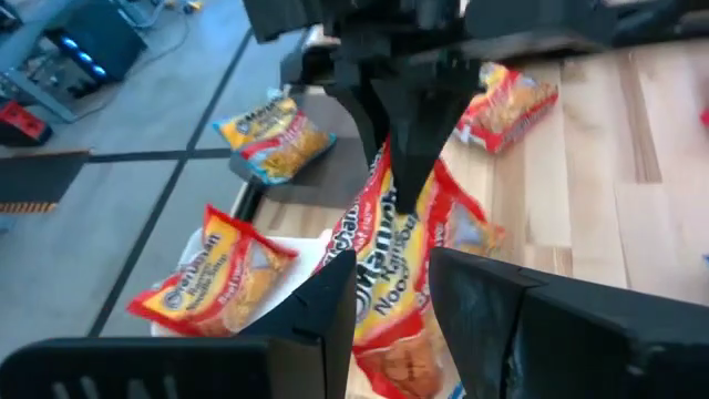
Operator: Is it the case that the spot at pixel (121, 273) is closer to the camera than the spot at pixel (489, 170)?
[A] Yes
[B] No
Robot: B
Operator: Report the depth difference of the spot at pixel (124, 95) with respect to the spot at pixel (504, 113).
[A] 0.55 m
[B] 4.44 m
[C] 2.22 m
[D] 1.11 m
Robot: C
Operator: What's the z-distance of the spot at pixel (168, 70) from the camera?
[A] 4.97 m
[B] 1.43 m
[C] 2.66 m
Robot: C
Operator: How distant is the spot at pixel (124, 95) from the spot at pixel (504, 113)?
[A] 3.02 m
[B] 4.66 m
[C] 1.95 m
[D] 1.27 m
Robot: A
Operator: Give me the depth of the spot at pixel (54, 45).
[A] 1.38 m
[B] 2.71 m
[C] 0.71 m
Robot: B
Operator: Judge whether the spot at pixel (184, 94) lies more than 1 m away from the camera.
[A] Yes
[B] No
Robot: A
